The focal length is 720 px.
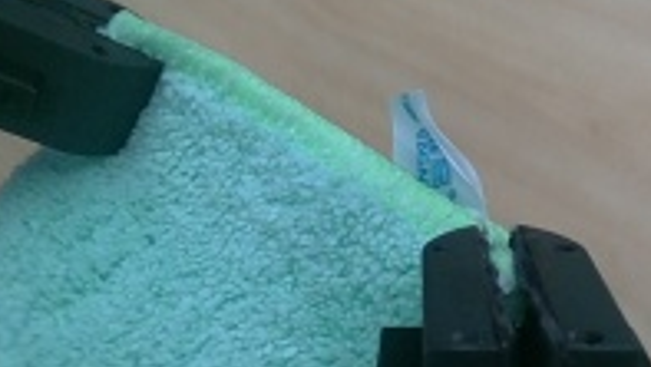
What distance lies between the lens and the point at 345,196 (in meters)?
0.108

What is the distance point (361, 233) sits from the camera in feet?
0.339

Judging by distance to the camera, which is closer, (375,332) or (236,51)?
(375,332)

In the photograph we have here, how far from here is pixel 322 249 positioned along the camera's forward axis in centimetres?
10.7

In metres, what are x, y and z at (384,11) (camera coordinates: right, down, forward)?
(0.022, -0.060, 0.260)

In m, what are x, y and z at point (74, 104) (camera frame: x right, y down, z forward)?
(-0.042, -0.013, 0.131)

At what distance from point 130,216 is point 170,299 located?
0.020 metres

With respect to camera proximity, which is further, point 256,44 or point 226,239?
point 256,44

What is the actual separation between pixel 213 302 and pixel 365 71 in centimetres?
14.0

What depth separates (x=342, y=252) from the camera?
104 mm

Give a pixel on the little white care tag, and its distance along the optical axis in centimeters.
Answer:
[431, 150], 11.8 centimeters

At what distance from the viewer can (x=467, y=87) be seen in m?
0.226

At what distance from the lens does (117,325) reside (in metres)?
0.121

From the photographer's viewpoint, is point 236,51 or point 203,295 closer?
point 203,295

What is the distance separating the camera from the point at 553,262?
0.092 m

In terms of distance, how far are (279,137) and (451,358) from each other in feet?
0.190

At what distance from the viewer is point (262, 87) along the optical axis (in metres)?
0.132

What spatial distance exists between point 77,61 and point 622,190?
0.445ft
